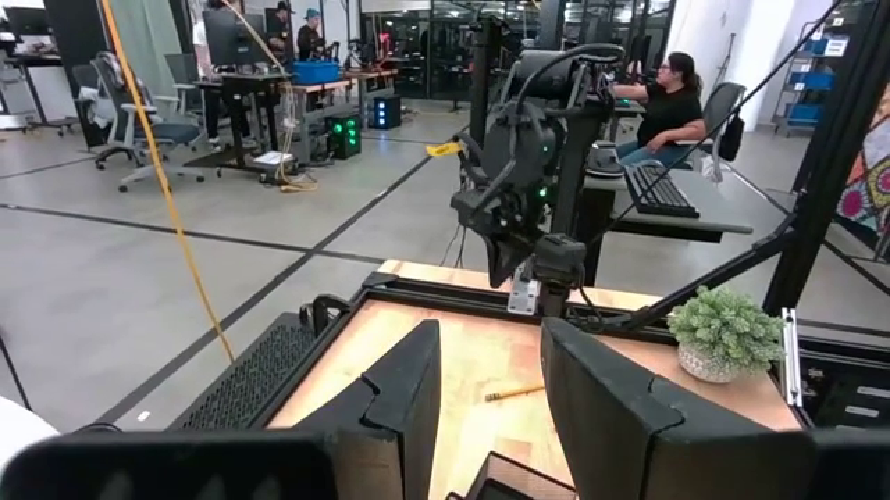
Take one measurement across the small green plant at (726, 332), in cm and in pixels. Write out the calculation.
Real size ≈ 11.0 cm
Edge pixels: (713, 360), (745, 296)
Size in the image = √((745 - 713)² + (360 - 296)²) = 72 px
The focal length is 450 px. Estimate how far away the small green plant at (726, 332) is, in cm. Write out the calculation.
Distance = focal length · real size / size in the image = 450 · 11.0 / 72 = 68.8 cm
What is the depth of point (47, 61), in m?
4.766
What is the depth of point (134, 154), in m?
3.927
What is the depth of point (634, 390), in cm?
6.9
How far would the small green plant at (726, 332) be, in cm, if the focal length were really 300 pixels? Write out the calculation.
Distance = focal length · real size / size in the image = 300 · 11.0 / 72 = 45.8 cm
